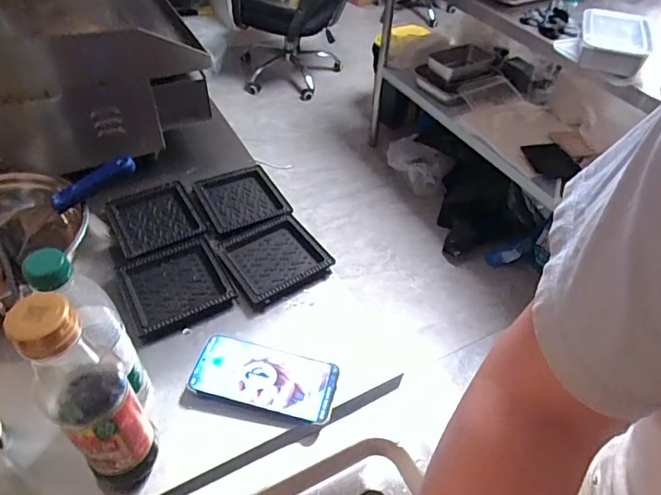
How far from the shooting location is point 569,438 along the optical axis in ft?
0.967

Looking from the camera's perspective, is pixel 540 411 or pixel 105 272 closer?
pixel 540 411

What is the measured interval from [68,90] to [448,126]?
5.192ft

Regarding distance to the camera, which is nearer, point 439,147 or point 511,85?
point 511,85

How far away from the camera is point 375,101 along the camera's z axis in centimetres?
274.6

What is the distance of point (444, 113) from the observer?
2051 mm

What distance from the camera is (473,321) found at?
6.190 ft

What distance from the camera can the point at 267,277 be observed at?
0.689 meters

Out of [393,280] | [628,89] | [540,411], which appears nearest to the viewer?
[540,411]

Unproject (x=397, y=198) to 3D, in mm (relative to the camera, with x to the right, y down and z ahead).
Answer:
(337, -247, 2411)

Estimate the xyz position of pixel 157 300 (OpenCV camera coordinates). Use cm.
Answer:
(-23.6, 7.3, 65.5)

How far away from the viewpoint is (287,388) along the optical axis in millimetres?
556

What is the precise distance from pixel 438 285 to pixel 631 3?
1.326m

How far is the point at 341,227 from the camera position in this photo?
2.233 m

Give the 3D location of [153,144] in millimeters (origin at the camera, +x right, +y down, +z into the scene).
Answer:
(-321, -188, 871)

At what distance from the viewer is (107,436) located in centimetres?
41.4

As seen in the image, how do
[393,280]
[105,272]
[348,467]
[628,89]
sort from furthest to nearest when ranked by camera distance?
[393,280] → [628,89] → [105,272] → [348,467]

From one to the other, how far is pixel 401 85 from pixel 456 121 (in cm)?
47.8

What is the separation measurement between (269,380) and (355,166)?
2.202 m

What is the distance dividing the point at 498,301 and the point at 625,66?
3.262ft

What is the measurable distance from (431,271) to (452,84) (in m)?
0.849

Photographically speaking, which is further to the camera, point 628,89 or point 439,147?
point 439,147

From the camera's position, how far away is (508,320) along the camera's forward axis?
1.908 meters
